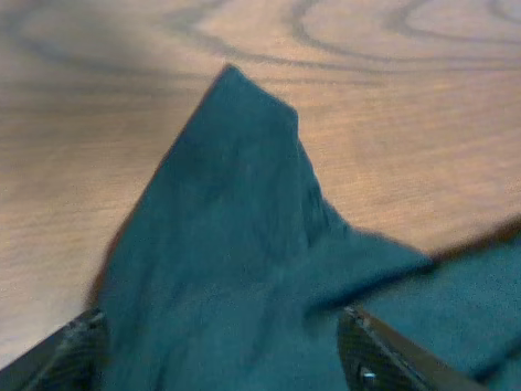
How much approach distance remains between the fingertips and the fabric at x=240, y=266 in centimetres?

12.5 cm

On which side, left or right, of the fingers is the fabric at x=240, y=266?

right

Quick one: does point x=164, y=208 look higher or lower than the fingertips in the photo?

higher

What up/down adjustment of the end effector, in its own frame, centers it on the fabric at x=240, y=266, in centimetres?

down: 7.4 cm

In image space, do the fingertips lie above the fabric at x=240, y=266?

no

